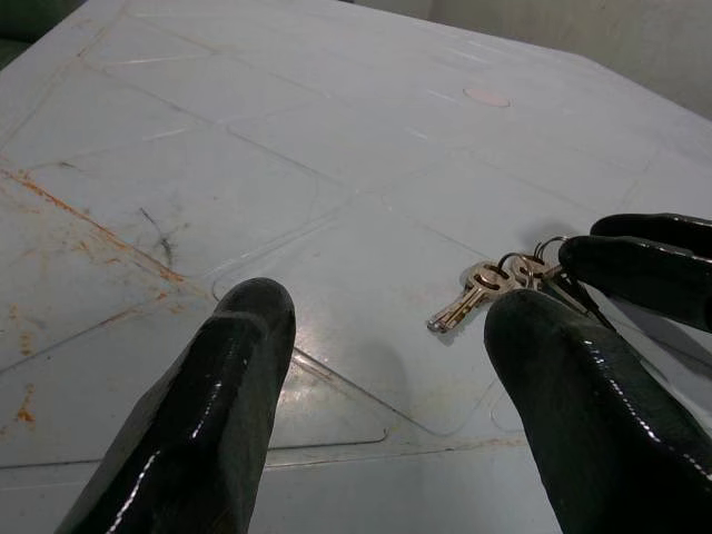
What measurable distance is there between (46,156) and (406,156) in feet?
0.628

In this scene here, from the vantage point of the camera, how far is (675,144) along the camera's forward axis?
471 mm

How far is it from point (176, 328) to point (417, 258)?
0.343ft

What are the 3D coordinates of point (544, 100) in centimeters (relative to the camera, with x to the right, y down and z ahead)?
(19.7, -17.6, 49.0)

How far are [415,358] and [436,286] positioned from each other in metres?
0.043

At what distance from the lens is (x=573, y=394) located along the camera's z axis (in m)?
0.070

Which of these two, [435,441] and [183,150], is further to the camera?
[183,150]

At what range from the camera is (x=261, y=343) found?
0.076 meters

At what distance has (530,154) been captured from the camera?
343mm

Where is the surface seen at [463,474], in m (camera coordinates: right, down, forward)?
(0.028, 0.058, 0.125)

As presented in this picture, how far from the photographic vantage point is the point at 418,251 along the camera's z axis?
0.675 feet

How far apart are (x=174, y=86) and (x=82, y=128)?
0.084 metres

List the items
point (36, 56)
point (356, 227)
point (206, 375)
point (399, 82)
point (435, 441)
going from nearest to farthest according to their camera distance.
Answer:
point (206, 375) < point (435, 441) < point (356, 227) < point (36, 56) < point (399, 82)

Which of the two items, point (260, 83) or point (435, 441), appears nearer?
point (435, 441)

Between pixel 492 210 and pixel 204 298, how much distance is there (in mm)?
167

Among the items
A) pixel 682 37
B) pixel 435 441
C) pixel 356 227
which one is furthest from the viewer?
pixel 682 37

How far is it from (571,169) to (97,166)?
0.305 metres

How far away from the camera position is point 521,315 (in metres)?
0.090

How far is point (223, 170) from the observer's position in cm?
22.5

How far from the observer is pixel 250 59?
37.6cm

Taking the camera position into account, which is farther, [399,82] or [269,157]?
[399,82]

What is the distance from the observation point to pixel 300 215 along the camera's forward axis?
0.209 metres

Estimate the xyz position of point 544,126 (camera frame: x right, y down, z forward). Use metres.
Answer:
(0.166, -0.125, 0.413)
